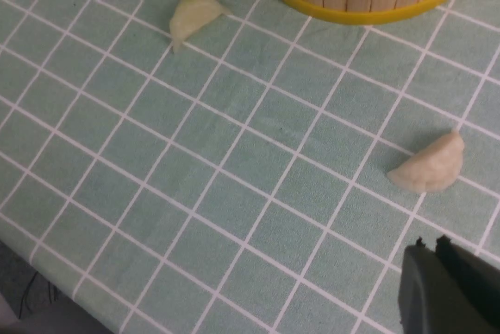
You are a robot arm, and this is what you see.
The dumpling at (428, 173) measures 3 cm across.
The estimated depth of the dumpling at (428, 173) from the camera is 29 cm.
